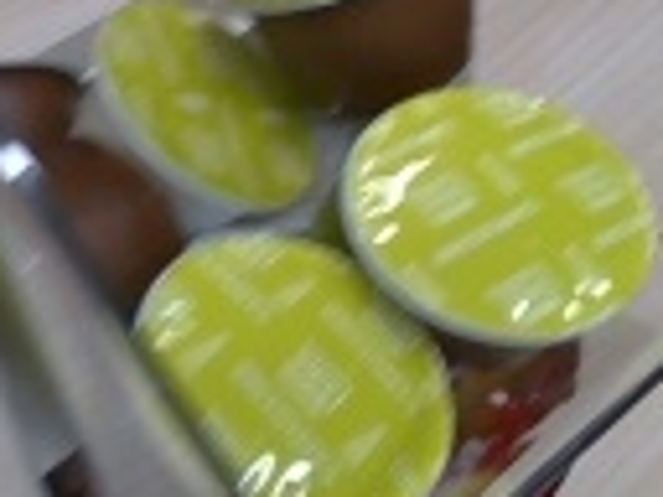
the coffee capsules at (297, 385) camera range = 183 millimetres
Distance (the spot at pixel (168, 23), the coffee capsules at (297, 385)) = 88 millimetres
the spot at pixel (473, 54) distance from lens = 251 millimetres
